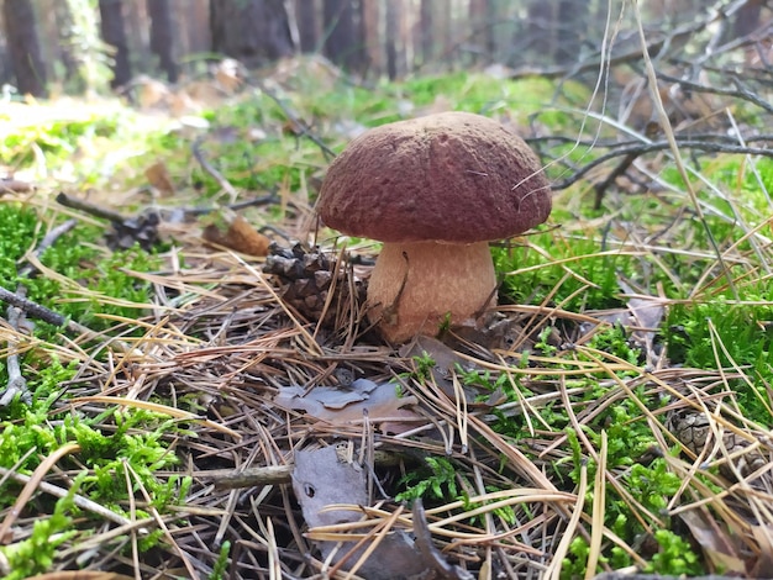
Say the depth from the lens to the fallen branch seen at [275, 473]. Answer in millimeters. The fallen branch seen at [275, 473] sits about 255 millimeters away.
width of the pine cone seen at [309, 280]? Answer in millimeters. It measures about 31 millimeters.
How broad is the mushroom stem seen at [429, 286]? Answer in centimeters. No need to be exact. My estimate is 6 centimeters.
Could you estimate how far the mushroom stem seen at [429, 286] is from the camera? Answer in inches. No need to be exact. Its depth is about 13 inches.
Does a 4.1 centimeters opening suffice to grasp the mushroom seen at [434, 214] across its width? no
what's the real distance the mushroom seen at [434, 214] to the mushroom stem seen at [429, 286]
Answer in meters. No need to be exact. My estimate is 0.05 meters.
